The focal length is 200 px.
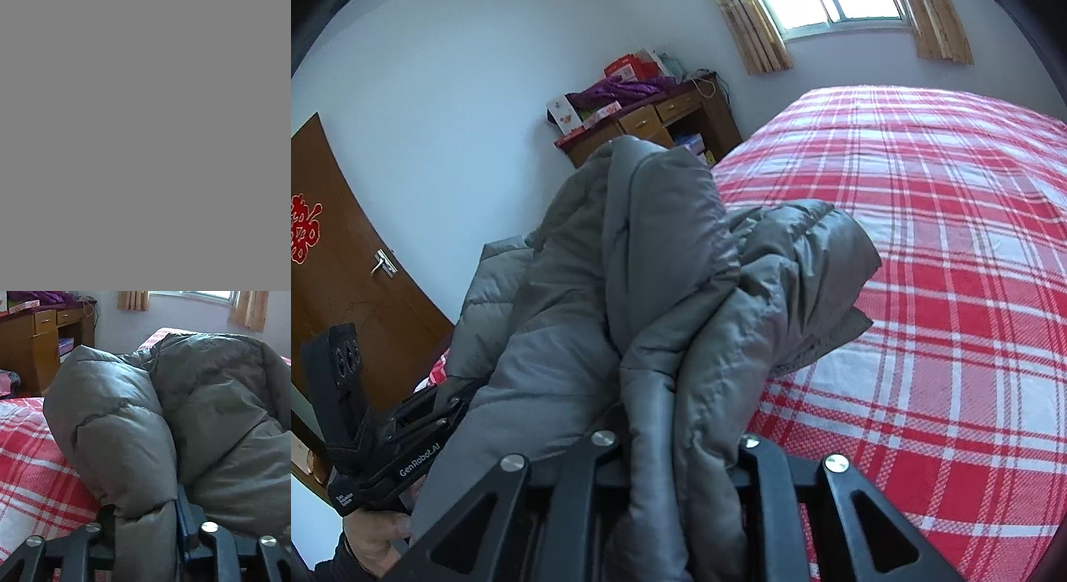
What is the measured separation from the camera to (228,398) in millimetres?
138

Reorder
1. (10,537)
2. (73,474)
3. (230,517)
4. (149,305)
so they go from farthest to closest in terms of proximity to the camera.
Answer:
1. (149,305)
2. (73,474)
3. (10,537)
4. (230,517)

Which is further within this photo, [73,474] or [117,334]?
[117,334]

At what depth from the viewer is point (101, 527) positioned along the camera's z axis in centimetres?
8.1

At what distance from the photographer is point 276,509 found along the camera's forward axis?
95 millimetres

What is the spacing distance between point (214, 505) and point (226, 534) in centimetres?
4.6

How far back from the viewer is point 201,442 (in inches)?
5.21

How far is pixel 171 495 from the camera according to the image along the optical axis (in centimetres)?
9.2

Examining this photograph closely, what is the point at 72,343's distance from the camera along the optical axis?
1700 millimetres

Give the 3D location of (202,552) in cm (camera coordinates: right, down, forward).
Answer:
(2.2, 4.5, 6.5)

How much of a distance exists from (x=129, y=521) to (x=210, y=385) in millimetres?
120

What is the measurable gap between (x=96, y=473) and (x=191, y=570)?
0.066 metres

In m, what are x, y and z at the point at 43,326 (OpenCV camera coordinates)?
(-0.738, -0.796, 1.133)

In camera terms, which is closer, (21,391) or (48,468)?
(48,468)

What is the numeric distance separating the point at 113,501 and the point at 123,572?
3.5cm

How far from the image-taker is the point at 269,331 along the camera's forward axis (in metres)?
1.621

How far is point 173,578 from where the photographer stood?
6.9cm

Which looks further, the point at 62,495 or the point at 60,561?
the point at 62,495

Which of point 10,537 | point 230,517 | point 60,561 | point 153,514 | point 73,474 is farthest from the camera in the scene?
point 73,474

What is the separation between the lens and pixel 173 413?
15.5cm

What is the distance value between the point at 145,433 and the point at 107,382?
4.1cm

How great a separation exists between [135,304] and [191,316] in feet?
1.977

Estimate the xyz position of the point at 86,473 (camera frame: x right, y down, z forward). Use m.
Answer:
(-0.034, 0.021, 0.109)
